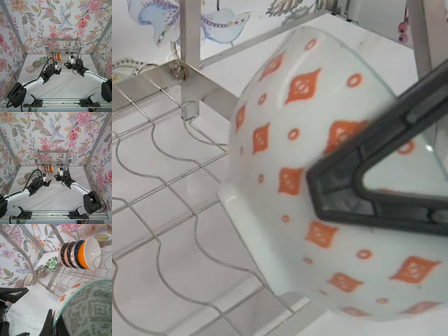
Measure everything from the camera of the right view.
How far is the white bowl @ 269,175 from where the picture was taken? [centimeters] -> ~14.2cm
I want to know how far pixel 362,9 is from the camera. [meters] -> ~0.796m
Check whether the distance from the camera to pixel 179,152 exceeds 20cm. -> yes
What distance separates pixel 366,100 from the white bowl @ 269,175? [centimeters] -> ~3.3cm
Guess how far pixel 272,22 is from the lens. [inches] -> ~29.0in
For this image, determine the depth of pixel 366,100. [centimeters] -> ~13.4cm
